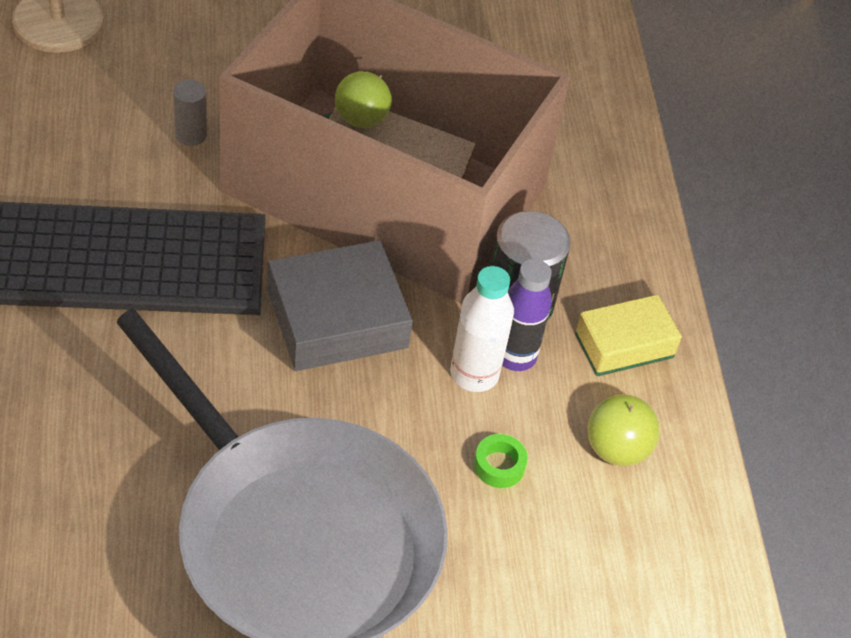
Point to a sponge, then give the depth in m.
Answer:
[628,335], 1.563 m

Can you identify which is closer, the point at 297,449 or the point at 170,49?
the point at 297,449

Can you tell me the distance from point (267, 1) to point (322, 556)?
0.769 metres

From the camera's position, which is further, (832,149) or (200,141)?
(832,149)

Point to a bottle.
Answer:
(483, 331)

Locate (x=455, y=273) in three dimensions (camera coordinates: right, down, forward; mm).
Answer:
(30, -47, 1586)

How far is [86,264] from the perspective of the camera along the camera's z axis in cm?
158.3

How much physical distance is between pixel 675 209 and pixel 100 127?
0.649 metres

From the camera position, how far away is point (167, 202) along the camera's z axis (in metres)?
1.664

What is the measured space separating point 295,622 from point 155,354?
289mm

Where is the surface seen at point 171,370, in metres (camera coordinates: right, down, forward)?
(-0.239, 0.049, 1.453)

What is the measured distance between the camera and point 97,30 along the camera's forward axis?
5.910 ft

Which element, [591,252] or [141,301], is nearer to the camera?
[141,301]

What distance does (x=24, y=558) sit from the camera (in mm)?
1387

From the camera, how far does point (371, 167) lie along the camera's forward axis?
153.2cm

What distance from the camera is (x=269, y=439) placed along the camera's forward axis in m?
1.449

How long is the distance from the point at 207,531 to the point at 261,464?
0.085 meters

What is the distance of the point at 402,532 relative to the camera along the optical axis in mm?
1436

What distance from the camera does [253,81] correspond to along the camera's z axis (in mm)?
1613
